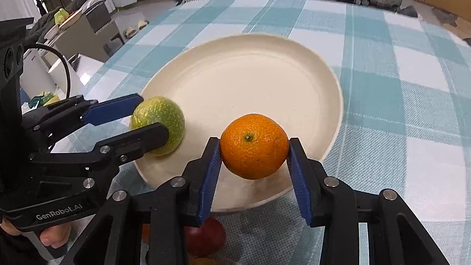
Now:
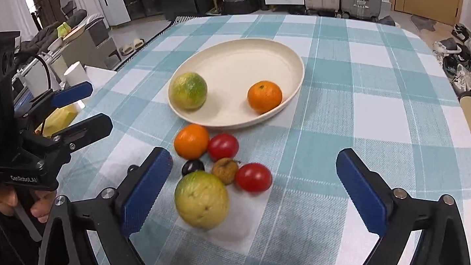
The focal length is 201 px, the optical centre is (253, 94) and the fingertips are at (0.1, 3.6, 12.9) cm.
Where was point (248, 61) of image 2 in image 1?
[253, 68]
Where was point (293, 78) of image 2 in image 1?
[321, 103]
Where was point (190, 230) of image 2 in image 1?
out of view
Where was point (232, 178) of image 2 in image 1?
out of view
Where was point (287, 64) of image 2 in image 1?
[311, 78]
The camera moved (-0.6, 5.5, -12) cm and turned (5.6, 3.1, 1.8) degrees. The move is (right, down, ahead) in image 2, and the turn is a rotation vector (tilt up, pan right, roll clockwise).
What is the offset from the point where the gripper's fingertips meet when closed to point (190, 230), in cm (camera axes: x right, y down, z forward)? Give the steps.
Match in image 1: out of view, so can't triangulate
Estimated depth ≈ 16.2 cm
Right of the camera ≈ -6.4 cm
Down from the camera ≈ 13.9 cm
Offset = (right, down, depth) − fingertips = (-6.4, 13.9, 16.2) − (0.1, 3.6, 12.9) = (-6.5, 10.3, 3.3) cm
Would the fingertips close on that exact spot? no
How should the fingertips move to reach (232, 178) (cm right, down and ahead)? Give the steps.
Match in image 1: out of view, so can't triangulate
Estimated depth ≈ 19.0 cm
Right of the camera ≈ -2.1 cm
Down from the camera ≈ 8.5 cm
Offset = (right, down, depth) − fingertips = (-2.1, 8.5, 19.0) − (0.1, 3.6, 12.9) = (-2.2, 4.9, 6.1) cm
Would the fingertips close on that exact spot? no
